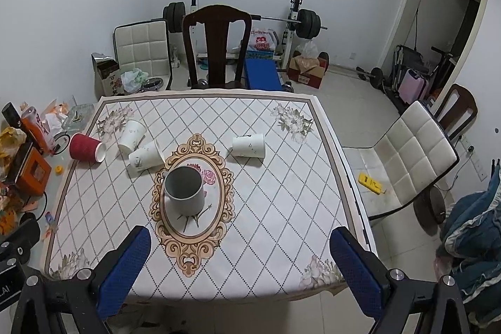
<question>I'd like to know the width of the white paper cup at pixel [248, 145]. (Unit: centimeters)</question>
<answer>5.8 cm</answer>
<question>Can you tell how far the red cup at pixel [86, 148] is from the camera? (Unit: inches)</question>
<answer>20.5 in</answer>
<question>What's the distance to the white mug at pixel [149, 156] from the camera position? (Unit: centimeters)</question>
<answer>53.0 cm</answer>
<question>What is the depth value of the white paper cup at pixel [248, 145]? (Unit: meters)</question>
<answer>0.574 m</answer>
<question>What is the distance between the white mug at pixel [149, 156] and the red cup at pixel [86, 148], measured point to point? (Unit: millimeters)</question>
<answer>216 mm</answer>
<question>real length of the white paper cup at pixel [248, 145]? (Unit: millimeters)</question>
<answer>89 mm</answer>
